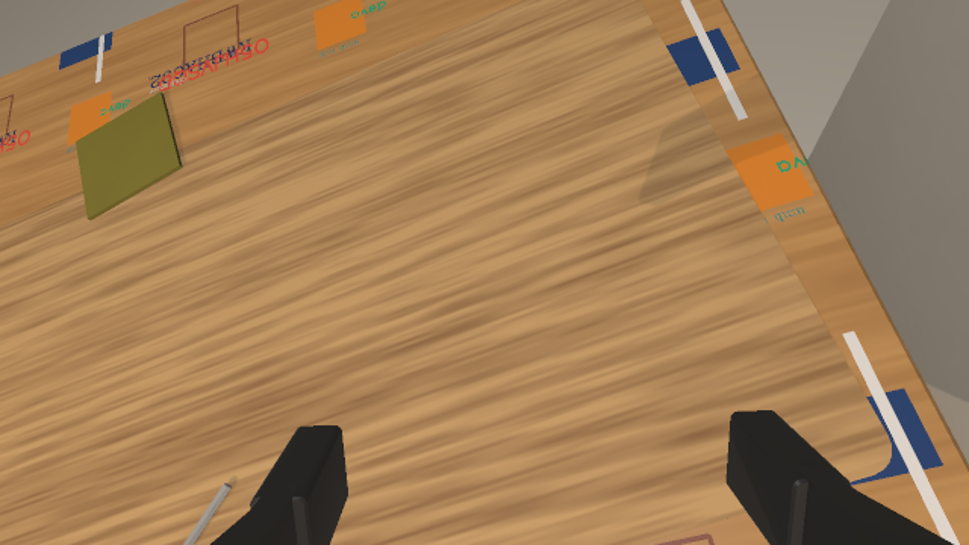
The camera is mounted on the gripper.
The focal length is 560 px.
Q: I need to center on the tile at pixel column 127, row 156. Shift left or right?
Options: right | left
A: left
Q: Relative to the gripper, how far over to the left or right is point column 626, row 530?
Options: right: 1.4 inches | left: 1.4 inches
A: right: 1.4 inches
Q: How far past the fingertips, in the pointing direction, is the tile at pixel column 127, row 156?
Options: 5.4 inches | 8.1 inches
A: 8.1 inches
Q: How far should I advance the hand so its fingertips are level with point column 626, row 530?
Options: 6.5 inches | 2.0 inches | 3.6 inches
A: 2.0 inches
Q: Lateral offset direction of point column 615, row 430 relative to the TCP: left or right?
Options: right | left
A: right
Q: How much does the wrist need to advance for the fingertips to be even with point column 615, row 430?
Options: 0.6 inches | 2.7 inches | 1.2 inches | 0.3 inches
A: 2.7 inches
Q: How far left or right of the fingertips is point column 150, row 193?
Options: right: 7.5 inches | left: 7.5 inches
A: left: 7.5 inches
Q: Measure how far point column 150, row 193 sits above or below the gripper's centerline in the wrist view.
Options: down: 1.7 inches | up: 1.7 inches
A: up: 1.7 inches
